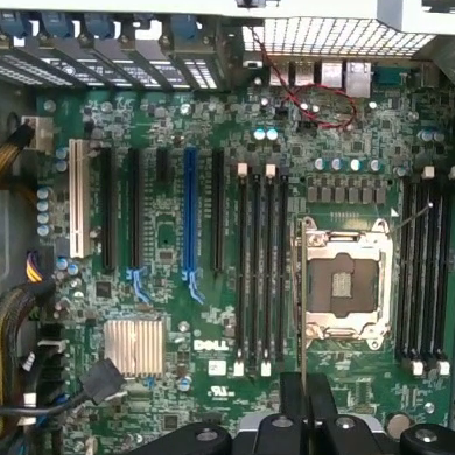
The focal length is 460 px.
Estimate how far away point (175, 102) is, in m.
0.344
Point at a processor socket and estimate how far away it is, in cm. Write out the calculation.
Location: (349, 264)
Edge pixels: (346, 339), (350, 232)
Apparent span = √((350 - 346)² + (339 - 232)²) = 107 px
Actual span ≈ 8.4 cm
Depth = focal length × actual span / apparent span = 460 × 8.4 / 107 = 36.1 cm
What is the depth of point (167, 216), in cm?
35.0
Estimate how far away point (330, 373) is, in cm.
36.2
